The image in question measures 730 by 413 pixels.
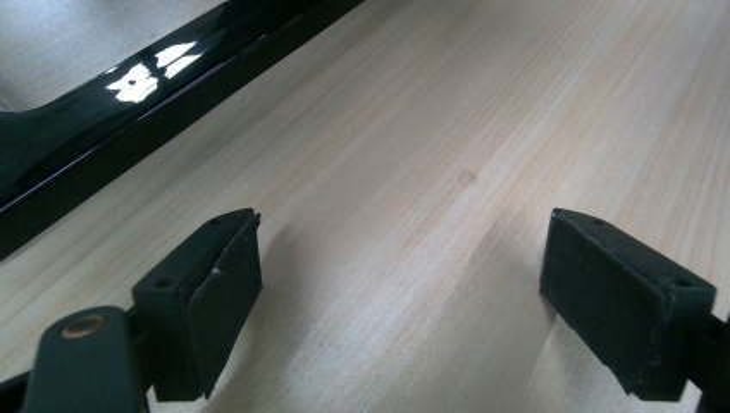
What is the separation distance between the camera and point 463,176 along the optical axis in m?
0.121

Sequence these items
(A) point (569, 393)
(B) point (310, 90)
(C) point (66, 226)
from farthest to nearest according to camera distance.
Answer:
(B) point (310, 90) > (C) point (66, 226) > (A) point (569, 393)

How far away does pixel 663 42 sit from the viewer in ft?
0.503

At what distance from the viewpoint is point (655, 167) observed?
0.123m

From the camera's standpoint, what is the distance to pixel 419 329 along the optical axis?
0.321ft

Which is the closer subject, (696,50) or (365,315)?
(365,315)

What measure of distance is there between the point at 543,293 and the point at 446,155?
0.051 m

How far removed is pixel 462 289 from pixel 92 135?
0.118 meters

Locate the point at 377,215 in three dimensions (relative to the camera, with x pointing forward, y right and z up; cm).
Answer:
(11.4, 0.4, -0.3)

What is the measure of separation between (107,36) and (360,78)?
0.107m

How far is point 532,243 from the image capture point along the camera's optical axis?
110 mm

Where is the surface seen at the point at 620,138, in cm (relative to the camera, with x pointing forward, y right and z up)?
(12.9, 8.9, 2.4)

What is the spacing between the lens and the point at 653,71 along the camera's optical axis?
145 mm

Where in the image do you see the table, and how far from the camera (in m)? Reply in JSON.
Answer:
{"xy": [448, 129], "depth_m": 0.130}

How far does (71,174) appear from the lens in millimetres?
108

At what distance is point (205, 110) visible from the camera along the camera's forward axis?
13.1 cm

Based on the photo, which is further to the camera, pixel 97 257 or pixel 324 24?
pixel 324 24

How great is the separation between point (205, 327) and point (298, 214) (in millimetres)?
52
